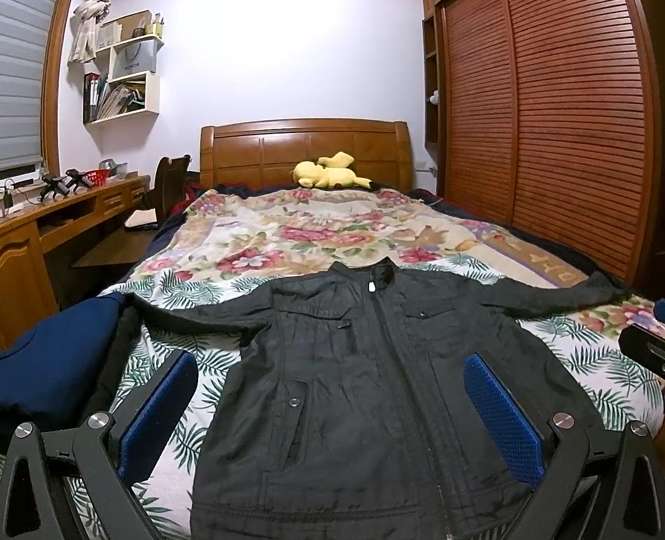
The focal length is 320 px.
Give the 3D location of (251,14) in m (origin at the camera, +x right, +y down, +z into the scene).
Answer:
(-0.535, -1.652, 1.564)

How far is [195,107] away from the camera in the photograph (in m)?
1.75

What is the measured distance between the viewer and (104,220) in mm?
1067

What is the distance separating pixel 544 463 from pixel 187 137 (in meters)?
2.20

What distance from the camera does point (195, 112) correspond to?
1767 millimetres

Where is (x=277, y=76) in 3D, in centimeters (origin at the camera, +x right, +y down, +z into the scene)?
(-34.6, -119.7, 172.8)

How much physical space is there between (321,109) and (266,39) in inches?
24.45

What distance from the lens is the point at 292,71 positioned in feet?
5.64

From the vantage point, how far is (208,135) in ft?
5.82

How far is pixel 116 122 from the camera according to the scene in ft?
4.90

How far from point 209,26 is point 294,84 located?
0.77 meters

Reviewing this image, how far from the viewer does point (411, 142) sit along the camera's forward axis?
73.08 inches

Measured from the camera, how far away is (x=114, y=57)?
1274 millimetres

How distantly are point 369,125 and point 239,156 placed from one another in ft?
2.65
